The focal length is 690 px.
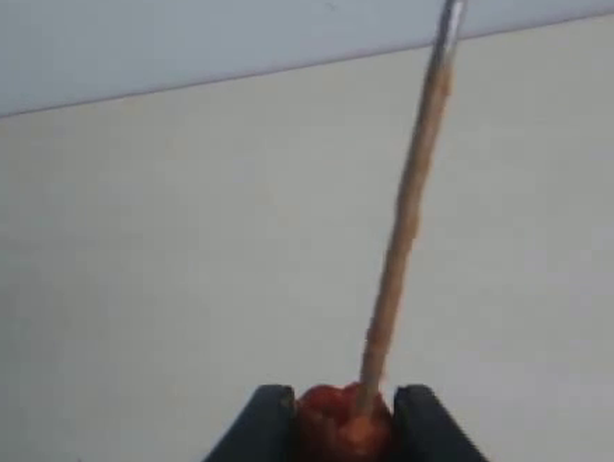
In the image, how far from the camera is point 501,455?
0.916 feet

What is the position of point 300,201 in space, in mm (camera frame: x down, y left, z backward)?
(-16, 3, -371)

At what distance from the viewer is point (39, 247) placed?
47.1 centimetres

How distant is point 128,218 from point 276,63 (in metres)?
0.134

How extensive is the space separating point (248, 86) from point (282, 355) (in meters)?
0.164

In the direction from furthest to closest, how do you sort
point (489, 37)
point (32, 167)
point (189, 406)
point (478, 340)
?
point (32, 167)
point (189, 406)
point (489, 37)
point (478, 340)

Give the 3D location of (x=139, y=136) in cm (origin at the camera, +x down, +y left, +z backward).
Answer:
(-6.0, 10.6, -45.0)

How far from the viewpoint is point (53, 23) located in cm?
38.3

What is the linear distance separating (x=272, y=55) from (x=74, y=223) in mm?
176

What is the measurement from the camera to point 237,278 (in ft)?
1.241

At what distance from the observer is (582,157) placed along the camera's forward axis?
295 mm

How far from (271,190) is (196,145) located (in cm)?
6.7

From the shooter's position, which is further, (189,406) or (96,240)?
(96,240)

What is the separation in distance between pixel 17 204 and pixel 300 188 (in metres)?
0.232

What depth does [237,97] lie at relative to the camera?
416 mm

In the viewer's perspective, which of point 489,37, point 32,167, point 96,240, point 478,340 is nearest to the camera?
point 478,340

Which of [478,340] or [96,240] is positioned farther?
[96,240]

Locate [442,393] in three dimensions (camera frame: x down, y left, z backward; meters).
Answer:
(0.071, -0.059, -0.300)

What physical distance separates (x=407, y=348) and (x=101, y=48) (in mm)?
244

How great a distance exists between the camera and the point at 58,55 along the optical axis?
1.381 feet

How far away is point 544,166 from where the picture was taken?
0.304 meters

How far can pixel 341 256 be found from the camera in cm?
34.8

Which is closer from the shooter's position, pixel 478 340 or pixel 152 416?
pixel 478 340
